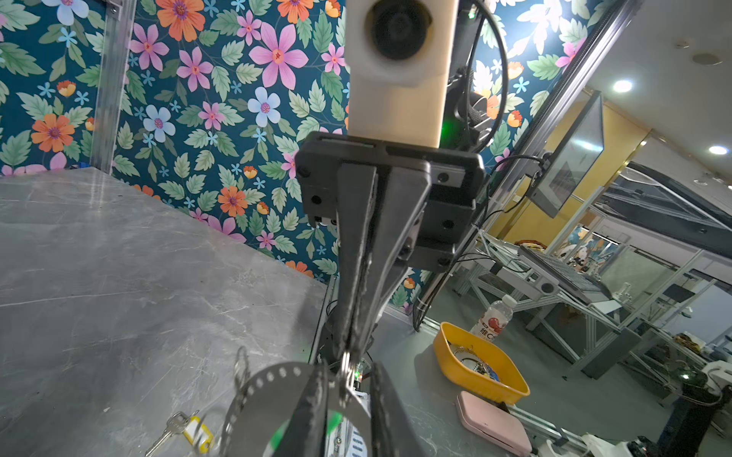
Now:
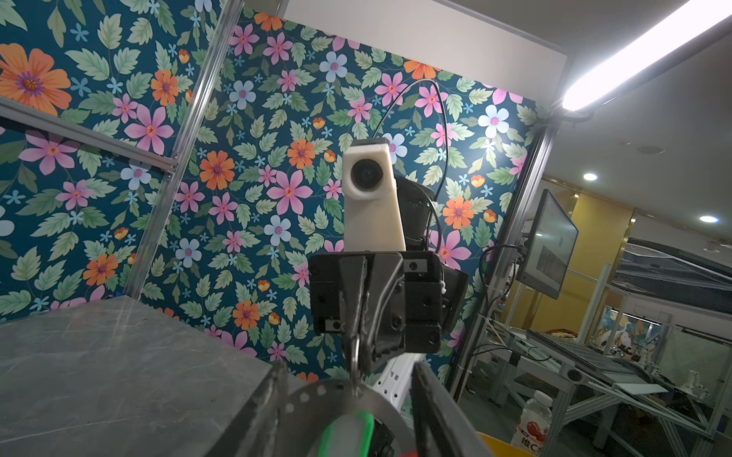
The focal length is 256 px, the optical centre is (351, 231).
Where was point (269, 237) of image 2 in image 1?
[254, 115]
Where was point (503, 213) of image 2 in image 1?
[531, 116]
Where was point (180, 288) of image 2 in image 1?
[156, 166]
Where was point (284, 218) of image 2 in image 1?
[272, 93]
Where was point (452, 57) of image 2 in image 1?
out of view
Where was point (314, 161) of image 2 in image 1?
[312, 13]
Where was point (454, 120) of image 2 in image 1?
out of view
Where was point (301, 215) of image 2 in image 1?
[293, 91]
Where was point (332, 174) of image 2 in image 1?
[334, 37]
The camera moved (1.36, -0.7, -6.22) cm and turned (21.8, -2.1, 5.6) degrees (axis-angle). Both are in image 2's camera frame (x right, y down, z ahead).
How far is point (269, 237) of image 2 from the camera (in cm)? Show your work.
Same point in image 1: (254, 115)
Lens distortion: small, but non-square pixels can throw off triangulation
Depth by eye ≈ 80.3 cm
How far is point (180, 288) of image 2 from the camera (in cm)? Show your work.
Same point in image 1: (156, 166)
Lens distortion: small
Without the rotation = (156, 166) rotated by (-21.8, 2.1, -5.6) degrees = (172, 283)
Shift in x = 172 - 180 = -8 px, too small to triangulate
Depth by eye ≈ 82.2 cm
